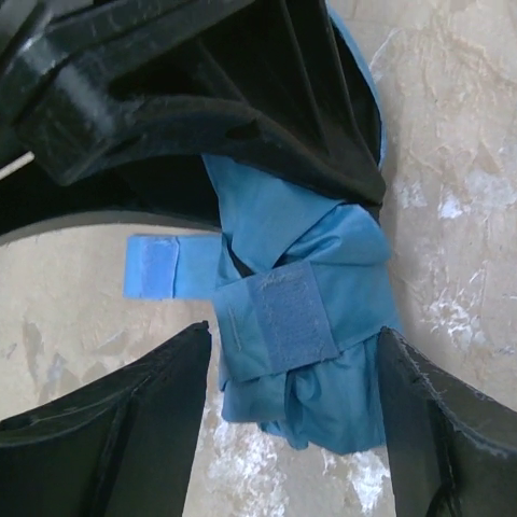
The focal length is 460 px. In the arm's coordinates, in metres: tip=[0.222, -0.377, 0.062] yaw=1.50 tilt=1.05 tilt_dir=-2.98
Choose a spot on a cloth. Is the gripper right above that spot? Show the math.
Cloth: pixel (303, 312)
Where the gripper would land: (293, 338)
Offset right in the picture ≈ 0.008 m
Offset up in the picture ≈ 0.008 m
Picture right, in the arm's axes = (cos(yaw), sin(yaw)) = (cos(1.50), sin(1.50)) = (0.071, 0.997)
Picture up, in the arm's axes = (-sin(yaw), cos(yaw)) = (-0.997, 0.071)
Move = offset right × picture right + offset up × picture up = 0.008 × (0.071, 0.997) + 0.008 × (-0.997, 0.071) = (-0.007, 0.009) m
Goal = tip + move = (0.222, -0.377) + (-0.007, 0.009) = (0.215, -0.368) m
Distance to move = √((-0.007)² + 0.009²) = 0.011 m
Lined up (within 0.02 m)? 0.011 < 0.02, so yes
